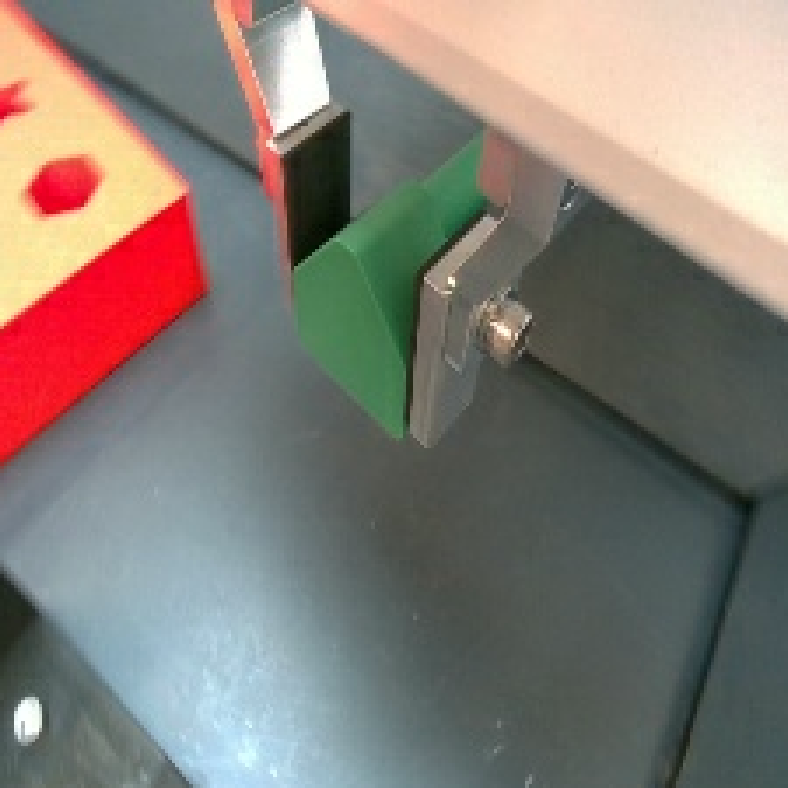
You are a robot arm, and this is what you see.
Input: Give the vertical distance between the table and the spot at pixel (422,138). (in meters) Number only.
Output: 0.044
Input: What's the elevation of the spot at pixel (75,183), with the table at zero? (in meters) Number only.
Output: 0.041
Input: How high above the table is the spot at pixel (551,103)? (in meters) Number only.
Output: 0.173
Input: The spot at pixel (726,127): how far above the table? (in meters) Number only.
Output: 0.178
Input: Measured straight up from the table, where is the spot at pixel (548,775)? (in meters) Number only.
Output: 0.000
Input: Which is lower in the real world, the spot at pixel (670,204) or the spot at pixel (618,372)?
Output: spot at pixel (618,372)
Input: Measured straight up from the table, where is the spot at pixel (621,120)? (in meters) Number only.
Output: 0.175
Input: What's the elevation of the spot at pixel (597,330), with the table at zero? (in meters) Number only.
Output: 0.024
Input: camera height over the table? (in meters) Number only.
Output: 0.212
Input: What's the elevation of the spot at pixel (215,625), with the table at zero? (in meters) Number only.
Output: 0.000
